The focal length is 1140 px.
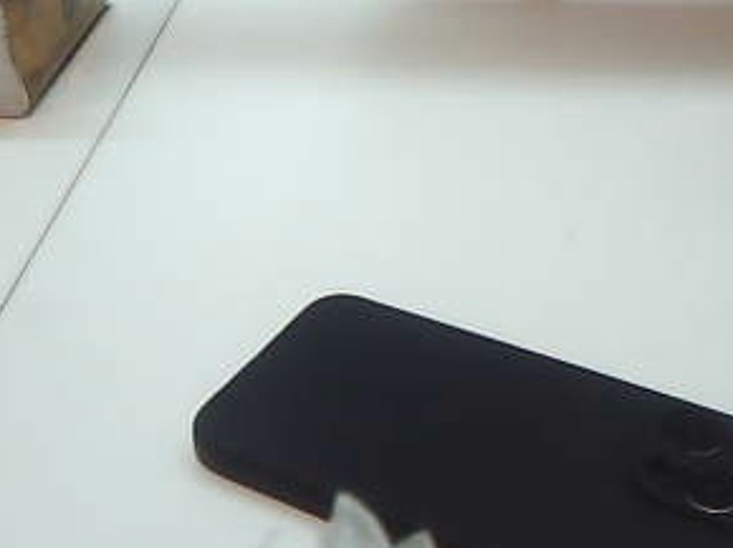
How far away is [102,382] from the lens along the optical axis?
35.9 centimetres

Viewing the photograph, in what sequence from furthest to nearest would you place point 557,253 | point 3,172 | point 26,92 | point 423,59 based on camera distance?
point 423,59 > point 26,92 > point 3,172 > point 557,253

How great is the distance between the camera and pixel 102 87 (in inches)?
21.07

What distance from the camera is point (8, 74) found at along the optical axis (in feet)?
1.63

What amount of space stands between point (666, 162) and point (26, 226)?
252 mm

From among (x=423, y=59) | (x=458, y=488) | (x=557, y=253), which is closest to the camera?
(x=458, y=488)

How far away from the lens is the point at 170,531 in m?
0.31

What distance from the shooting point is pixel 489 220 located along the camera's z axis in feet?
1.40

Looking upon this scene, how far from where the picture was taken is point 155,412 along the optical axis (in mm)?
346

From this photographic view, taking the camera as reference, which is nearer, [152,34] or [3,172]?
[3,172]

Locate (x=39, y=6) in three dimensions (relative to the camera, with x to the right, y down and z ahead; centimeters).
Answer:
(-14.7, -12.1, 51.8)

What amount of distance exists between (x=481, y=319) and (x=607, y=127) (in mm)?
150

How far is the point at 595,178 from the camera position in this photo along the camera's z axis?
45.3 cm

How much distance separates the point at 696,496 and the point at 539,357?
0.07m

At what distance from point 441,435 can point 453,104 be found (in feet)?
0.75

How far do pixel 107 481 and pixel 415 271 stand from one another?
0.13m

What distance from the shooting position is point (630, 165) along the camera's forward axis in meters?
0.46

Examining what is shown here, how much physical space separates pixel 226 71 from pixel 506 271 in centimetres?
20.9

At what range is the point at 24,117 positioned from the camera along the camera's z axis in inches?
20.03

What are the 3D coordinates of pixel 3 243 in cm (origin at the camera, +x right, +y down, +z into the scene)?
(-13.2, -1.2, 42.6)

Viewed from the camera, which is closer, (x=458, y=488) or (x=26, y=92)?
(x=458, y=488)

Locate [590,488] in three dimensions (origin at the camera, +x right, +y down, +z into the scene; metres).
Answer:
(0.058, 0.056, 0.301)
